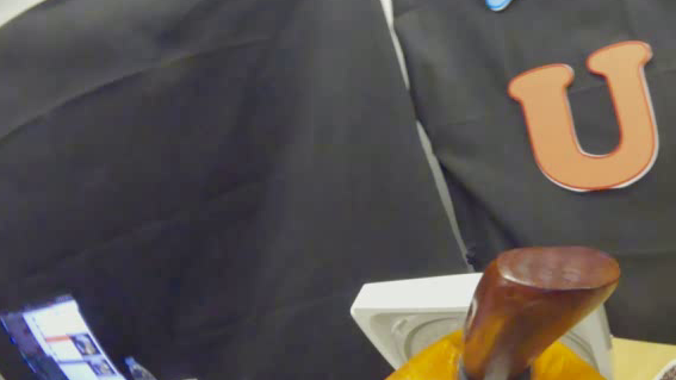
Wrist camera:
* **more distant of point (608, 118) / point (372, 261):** point (372, 261)
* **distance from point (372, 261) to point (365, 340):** 26.1 centimetres
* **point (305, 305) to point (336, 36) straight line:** 80.1 centimetres
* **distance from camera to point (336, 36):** 92.1 centimetres
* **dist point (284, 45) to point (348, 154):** 38.3 centimetres
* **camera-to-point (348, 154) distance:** 92.5 centimetres
